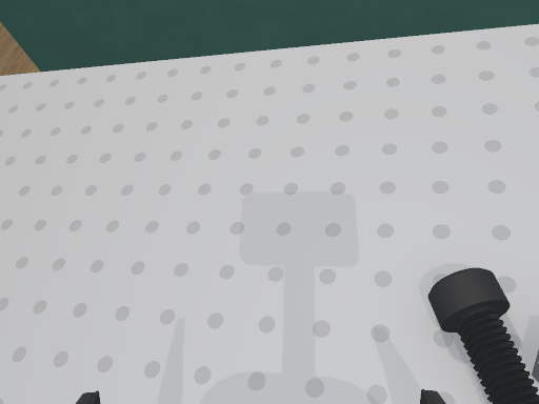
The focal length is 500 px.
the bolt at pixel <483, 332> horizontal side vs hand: Right.
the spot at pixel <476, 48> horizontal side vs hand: Right.
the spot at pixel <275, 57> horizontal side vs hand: Right.
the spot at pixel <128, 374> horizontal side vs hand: Left.
